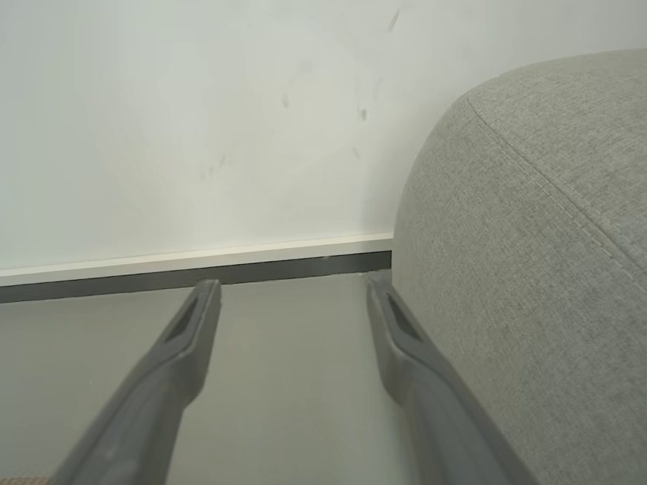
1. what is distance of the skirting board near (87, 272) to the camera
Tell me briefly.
In camera coordinates, the skirting board near (87, 272) has a depth of 55.1 centimeters.
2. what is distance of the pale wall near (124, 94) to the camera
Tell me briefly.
In camera coordinates, the pale wall near (124, 94) has a depth of 39.7 centimeters.
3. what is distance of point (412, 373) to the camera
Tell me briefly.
In camera coordinates, point (412, 373) has a depth of 7.9 centimeters.
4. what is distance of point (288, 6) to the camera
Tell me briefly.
In camera coordinates, point (288, 6) has a depth of 35.7 centimeters.
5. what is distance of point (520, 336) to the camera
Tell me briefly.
In camera coordinates, point (520, 336) has a depth of 17.6 centimeters.
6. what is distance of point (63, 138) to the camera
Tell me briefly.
In camera coordinates, point (63, 138) has a depth of 42.2 centimeters.
